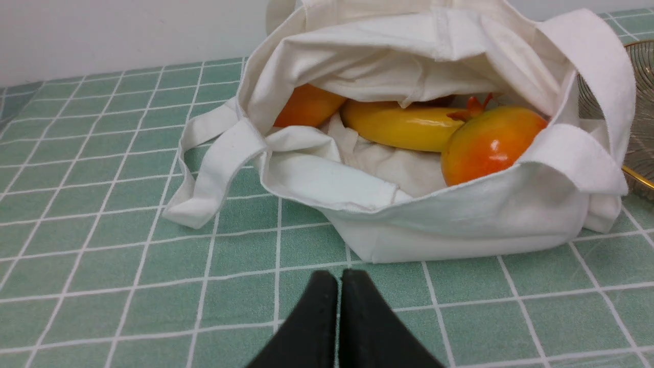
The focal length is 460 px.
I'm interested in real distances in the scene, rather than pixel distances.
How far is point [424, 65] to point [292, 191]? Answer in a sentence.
Point [424, 65] and point [292, 191] sit about 12.5 cm from each other.
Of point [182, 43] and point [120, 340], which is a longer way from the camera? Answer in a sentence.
Of point [182, 43] and point [120, 340], the more remote from the camera is point [182, 43].
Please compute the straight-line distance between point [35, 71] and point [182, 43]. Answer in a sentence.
The actual distance between point [35, 71] and point [182, 43] is close to 18.6 cm.
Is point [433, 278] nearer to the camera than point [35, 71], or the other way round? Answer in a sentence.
From the camera's viewpoint, the closer of point [35, 71] and point [433, 278] is point [433, 278].
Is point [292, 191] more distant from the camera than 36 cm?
nope
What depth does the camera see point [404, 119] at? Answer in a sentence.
Point [404, 119] appears at a camera distance of 35.3 cm.
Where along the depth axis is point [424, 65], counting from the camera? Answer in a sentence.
The distance from the camera to point [424, 65] is 30.9 cm.
